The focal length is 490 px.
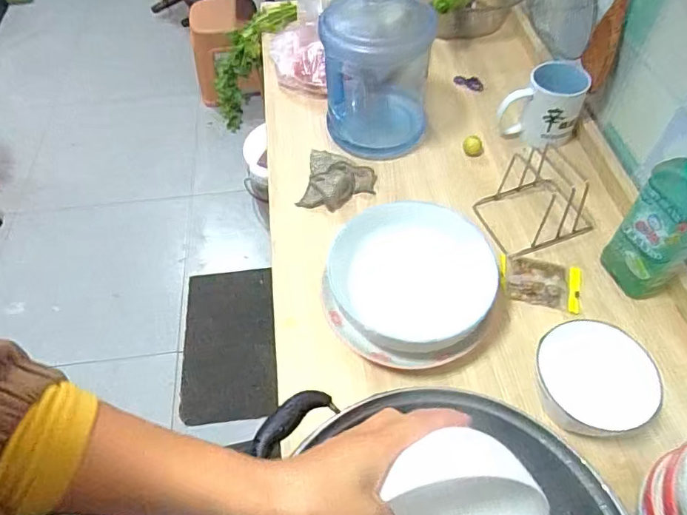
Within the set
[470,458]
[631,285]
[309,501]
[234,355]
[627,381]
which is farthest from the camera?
[234,355]

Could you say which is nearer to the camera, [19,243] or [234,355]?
[234,355]

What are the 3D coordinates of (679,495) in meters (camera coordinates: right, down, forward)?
(0.238, 0.169, 0.350)

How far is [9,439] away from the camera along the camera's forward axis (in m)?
0.24

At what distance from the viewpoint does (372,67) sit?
2.136 ft

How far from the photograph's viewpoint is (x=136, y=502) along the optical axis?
0.27m

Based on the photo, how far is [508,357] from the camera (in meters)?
0.56

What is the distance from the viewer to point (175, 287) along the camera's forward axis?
1447 mm

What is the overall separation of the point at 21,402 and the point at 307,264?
0.41m

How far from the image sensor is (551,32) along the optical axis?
0.76 meters

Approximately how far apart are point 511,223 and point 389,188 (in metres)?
0.18

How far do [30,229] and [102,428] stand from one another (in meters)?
1.62

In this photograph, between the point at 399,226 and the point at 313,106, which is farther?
the point at 313,106

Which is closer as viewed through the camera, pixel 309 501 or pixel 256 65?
pixel 309 501

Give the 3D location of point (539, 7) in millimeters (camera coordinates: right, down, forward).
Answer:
(287, -366, 724)

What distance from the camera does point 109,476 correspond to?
25.9 cm

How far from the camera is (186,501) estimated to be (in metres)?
0.27

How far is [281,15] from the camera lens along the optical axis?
94.6 centimetres

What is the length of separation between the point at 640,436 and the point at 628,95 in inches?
17.15

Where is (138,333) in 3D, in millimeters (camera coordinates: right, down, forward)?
(-561, 207, 1348)

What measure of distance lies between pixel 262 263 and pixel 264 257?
0.03 meters

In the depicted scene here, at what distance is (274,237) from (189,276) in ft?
2.96

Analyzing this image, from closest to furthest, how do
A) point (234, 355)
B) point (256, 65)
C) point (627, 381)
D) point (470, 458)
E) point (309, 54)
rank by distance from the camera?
point (470, 458), point (627, 381), point (309, 54), point (256, 65), point (234, 355)
